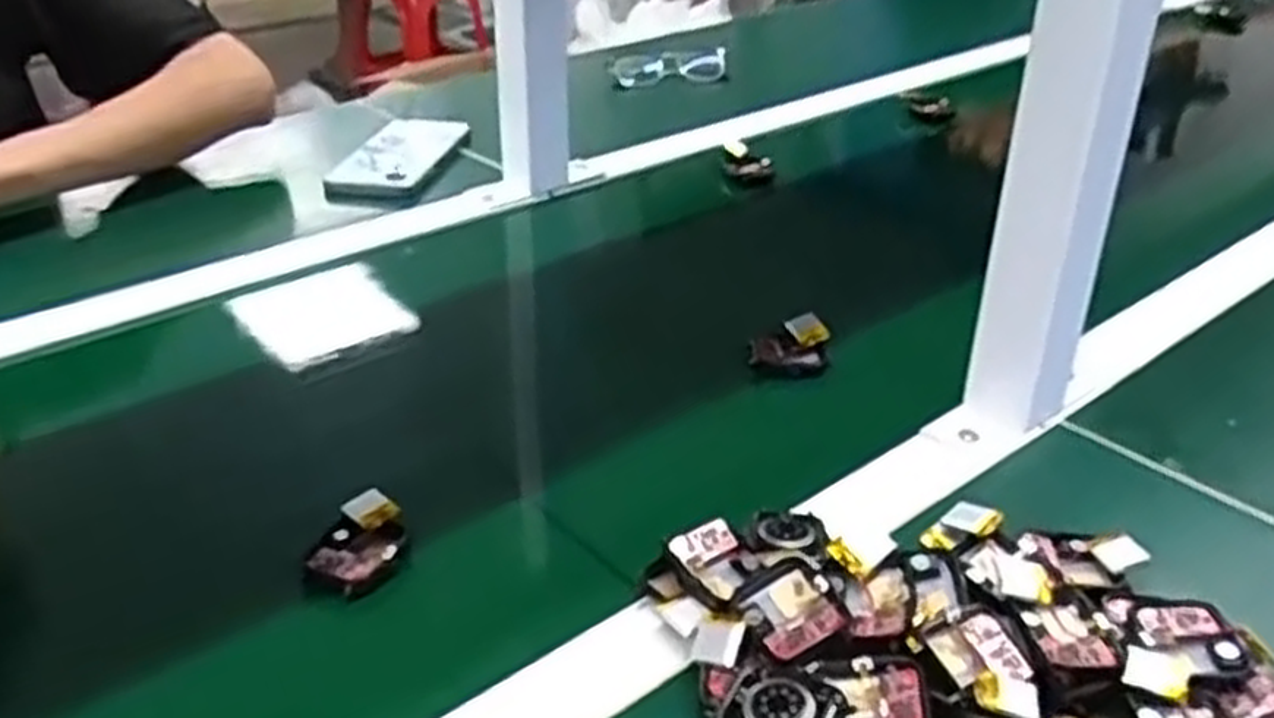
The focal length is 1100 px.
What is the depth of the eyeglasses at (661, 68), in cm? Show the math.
Opposite edges: (609, 74), (727, 63)
Physical size: about 12.8 cm
Size in pixels = sqrt((727 - 609)^2 + (74 - 63)^2) = 119 px
Distance from the camera = focal length * physical size / size in pixels = 1100 * 12.8 / 119 = 118.3 cm
